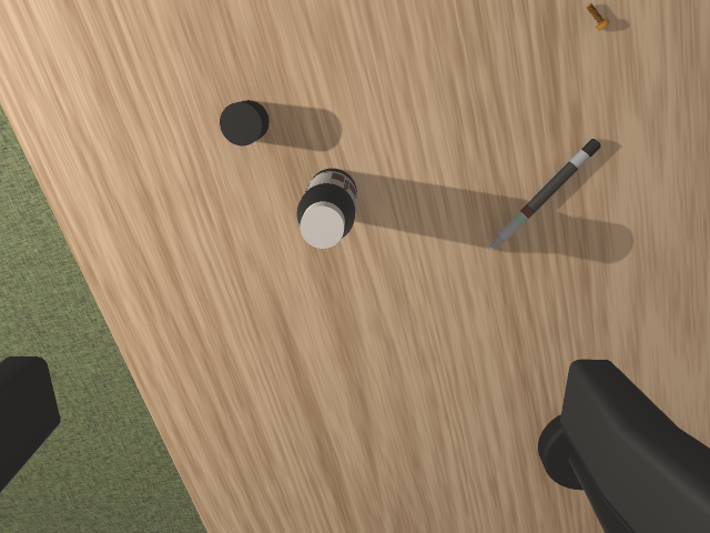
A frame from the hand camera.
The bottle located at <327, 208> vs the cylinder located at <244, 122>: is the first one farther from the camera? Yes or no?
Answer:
no
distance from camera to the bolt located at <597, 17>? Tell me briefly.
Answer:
Depth: 39.2 centimetres.
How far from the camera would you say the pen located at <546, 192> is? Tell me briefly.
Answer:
43.7 centimetres or so.
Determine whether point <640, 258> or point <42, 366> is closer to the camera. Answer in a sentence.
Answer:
Point <42, 366> is the nearer one.
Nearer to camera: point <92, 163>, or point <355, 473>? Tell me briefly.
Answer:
Point <92, 163>, it seems.
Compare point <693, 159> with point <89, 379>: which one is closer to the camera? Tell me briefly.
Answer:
Should be point <693, 159>.
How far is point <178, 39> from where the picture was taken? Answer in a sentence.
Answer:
Point <178, 39> sits about 41.1 centimetres away.
